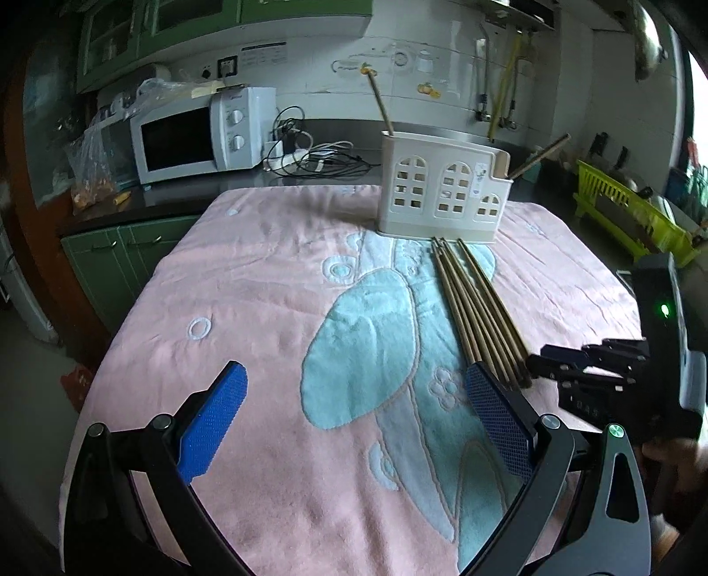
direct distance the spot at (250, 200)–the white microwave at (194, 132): 39.3 cm
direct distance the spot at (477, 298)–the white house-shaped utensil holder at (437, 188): 15.8 cm
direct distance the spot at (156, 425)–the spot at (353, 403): 15.2 cm
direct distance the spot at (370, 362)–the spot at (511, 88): 124.0 cm
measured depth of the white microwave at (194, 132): 58.5 cm
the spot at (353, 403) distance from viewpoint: 19.1 cm
